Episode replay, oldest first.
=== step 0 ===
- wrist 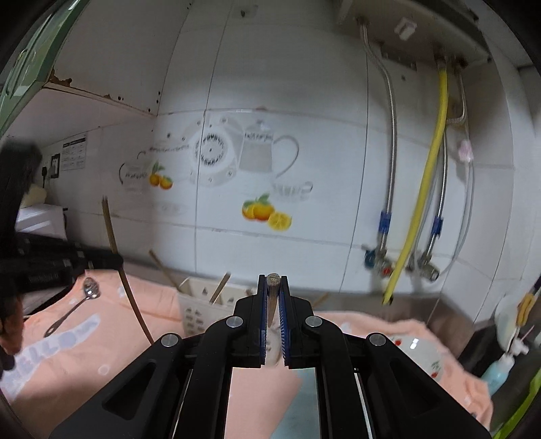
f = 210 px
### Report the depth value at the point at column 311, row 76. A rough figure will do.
Approximately 33 centimetres.

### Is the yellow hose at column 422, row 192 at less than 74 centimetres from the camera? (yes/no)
Yes.

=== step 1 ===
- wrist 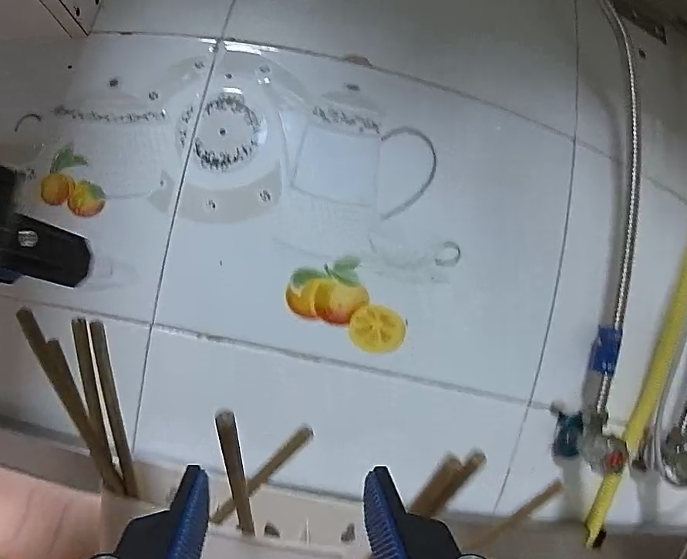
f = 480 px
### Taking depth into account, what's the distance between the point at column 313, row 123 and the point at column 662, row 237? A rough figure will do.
Approximately 37 centimetres.

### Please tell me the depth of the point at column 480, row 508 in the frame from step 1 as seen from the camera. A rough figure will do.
Approximately 39 centimetres.

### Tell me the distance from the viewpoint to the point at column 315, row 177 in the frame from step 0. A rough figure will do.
Approximately 39 centimetres.

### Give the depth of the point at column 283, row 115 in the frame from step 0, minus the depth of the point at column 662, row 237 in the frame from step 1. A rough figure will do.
-6 centimetres.

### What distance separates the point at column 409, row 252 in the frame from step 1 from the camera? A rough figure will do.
Approximately 38 centimetres.

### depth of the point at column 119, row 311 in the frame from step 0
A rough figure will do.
Approximately 40 centimetres.

